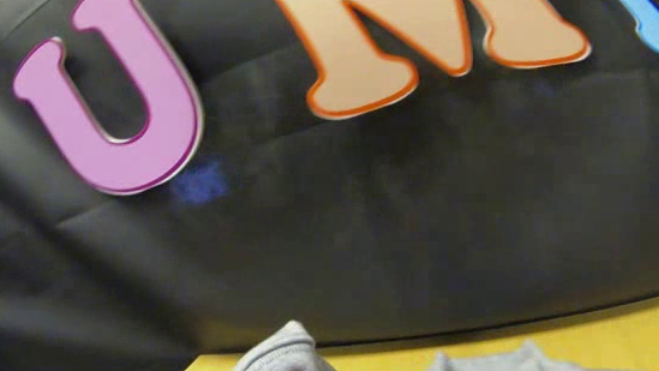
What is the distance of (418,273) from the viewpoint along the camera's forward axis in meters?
0.44

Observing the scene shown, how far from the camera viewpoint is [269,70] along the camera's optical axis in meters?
0.43

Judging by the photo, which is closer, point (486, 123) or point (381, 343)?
point (486, 123)

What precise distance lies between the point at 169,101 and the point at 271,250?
0.793 feet

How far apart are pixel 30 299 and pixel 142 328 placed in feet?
0.68

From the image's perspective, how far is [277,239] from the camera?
1.481ft

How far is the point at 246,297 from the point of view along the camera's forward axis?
0.46 metres

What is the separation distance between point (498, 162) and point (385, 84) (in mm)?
151

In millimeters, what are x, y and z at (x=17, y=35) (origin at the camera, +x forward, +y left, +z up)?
(461, 473, 348)

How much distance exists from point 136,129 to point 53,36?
0.815ft

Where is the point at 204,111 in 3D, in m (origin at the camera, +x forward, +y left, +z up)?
(0.443, 0.141, 0.106)

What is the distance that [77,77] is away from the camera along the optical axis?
453mm

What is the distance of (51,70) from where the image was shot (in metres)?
0.45

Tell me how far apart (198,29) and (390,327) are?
477 mm

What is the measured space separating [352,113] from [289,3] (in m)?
0.17

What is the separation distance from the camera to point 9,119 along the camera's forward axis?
0.47 metres

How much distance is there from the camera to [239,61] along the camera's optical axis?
43.0cm

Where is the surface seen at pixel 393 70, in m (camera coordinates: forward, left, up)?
(0.412, -0.076, 0.147)

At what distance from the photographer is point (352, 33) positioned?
1.346 feet

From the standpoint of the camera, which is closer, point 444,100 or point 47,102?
point 444,100
